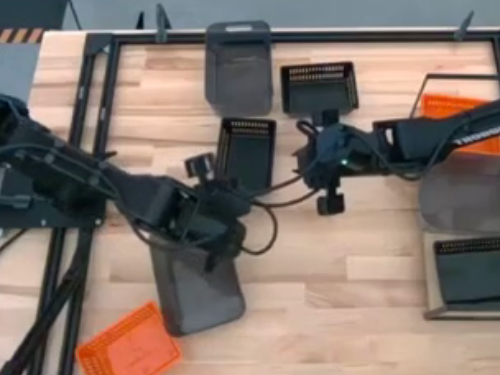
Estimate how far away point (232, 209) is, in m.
0.835
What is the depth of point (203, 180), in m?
0.887
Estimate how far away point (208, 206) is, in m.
0.832
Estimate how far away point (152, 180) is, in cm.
72.3
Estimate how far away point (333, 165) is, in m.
0.847
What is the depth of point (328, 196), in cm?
87.4
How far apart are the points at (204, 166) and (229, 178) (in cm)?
7.0
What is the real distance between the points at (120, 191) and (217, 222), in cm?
13.8
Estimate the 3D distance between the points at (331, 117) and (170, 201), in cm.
31.1
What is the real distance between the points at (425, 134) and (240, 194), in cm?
30.3
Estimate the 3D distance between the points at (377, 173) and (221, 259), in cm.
29.7
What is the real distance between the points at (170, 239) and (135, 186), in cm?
8.9
